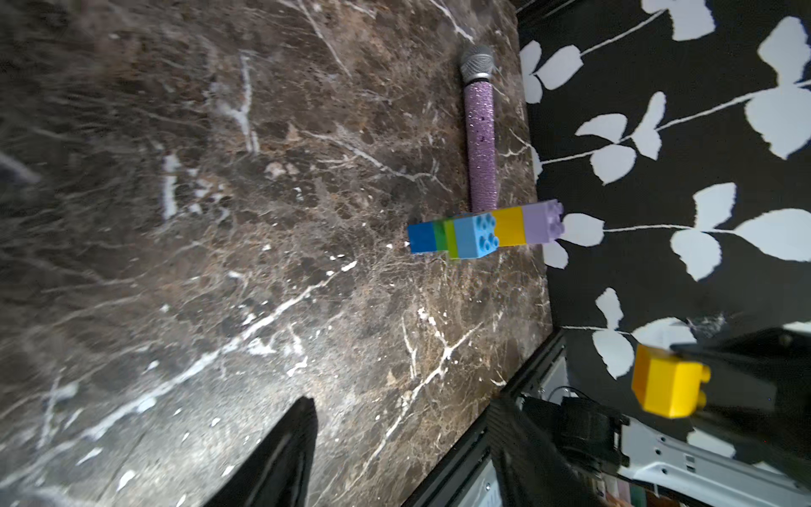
Input: What's the approach distance from the fingertips to the light blue block at [483, 233]?
Output: For the fingertips to be even with the light blue block at [483, 233], the arm must advance 150 mm.
Input: Give the lateral move that would center the gripper on the light blue block at [483, 233].
Output: The side offset from the fingertips to the light blue block at [483, 233] works out to 69 mm right.
